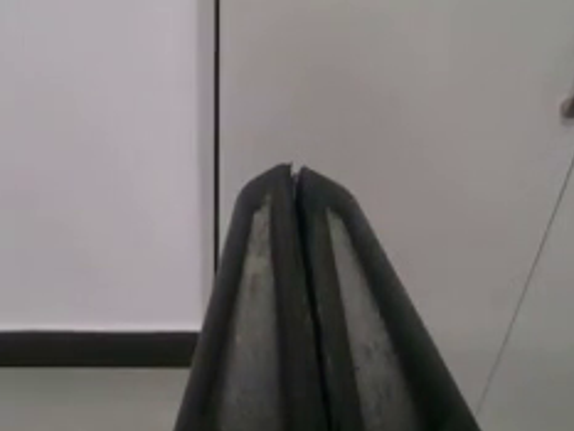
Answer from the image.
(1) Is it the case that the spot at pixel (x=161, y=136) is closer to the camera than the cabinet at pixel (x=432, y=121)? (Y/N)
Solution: N
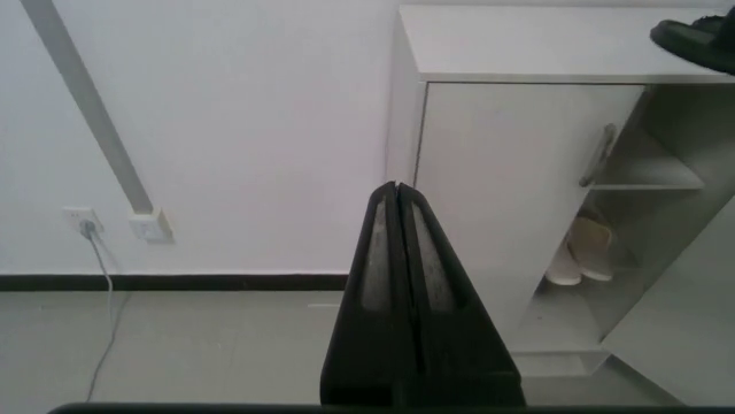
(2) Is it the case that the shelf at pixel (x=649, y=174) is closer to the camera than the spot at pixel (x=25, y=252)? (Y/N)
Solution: Y
